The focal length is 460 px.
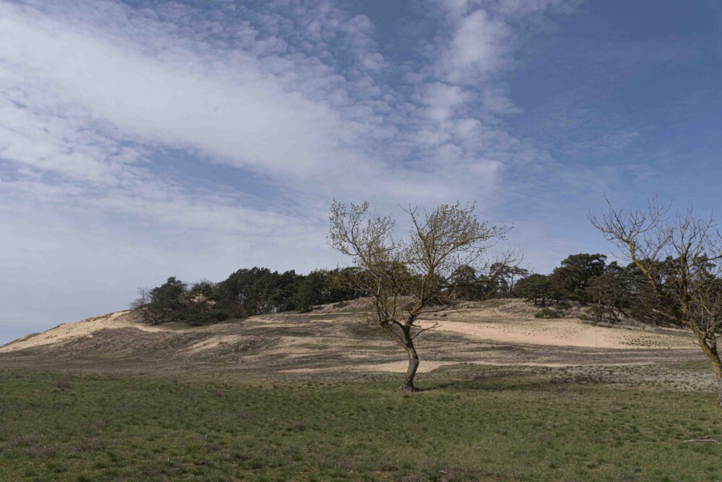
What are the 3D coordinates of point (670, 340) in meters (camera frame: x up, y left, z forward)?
(-13.60, -42.53, 63.28)

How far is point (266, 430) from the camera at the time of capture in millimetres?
17062

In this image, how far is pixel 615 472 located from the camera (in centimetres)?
1245

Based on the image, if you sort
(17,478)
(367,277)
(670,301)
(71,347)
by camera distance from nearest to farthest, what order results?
(17,478), (670,301), (367,277), (71,347)

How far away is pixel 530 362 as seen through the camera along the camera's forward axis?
4062 centimetres

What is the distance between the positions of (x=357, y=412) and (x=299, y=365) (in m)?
22.2

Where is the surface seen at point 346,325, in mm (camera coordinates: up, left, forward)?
(-13521, 2253, 73688)

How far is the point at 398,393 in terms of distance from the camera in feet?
86.2

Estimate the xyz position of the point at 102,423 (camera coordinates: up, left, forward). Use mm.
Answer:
(-6515, 9268, 16484)

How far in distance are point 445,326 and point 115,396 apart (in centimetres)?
5922

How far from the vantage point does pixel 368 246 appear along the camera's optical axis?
96.9 feet

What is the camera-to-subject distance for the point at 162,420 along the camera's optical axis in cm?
1766

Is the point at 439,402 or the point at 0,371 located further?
the point at 0,371

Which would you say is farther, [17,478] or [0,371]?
[0,371]

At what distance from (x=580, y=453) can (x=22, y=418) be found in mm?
19338

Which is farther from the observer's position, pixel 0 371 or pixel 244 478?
pixel 0 371

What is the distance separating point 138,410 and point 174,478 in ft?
34.1

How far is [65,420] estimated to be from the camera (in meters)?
16.7

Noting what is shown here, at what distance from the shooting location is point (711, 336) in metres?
21.4

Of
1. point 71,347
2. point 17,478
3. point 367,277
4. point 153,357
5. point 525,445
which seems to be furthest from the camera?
point 71,347

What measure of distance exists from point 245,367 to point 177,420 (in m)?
25.5

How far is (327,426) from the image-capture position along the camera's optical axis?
59.6 feet

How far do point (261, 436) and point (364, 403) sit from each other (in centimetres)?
839
